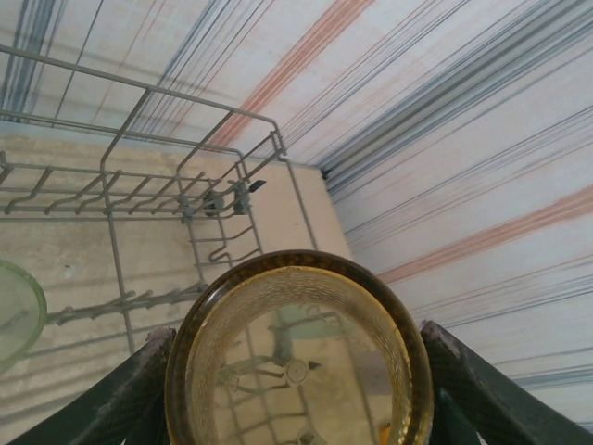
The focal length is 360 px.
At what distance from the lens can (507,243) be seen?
57.9 centimetres

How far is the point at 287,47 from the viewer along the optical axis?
1.434ft

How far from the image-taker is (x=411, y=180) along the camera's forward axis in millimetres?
684

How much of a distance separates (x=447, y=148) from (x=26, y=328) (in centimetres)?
64.0

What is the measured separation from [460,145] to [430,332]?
0.62 m

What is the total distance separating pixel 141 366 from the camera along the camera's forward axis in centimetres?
7.6

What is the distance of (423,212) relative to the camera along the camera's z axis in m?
0.67

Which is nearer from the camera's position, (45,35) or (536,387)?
(45,35)

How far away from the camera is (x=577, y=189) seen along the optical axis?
1.697 ft

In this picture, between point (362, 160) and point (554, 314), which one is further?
point (362, 160)

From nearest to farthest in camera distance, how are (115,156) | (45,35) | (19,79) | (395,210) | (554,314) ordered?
1. (45,35)
2. (19,79)
3. (115,156)
4. (554,314)
5. (395,210)

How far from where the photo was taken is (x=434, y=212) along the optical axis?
2.157 feet

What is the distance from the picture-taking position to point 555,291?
53.6 cm

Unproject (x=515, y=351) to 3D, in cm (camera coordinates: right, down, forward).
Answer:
(35.6, 21.0, 57.0)

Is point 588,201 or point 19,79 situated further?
point 588,201

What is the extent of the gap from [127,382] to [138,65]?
0.40 m

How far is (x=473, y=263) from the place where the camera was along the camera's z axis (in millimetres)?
613

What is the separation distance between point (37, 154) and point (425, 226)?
1.967ft

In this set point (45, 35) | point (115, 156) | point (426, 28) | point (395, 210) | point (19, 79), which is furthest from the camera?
point (395, 210)

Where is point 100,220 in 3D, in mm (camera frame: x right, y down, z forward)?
(-212, 0, 396)

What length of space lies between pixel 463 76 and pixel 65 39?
56.7 centimetres

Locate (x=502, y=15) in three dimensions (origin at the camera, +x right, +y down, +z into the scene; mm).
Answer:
(293, -286, 499)

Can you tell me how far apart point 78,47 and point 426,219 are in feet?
1.91
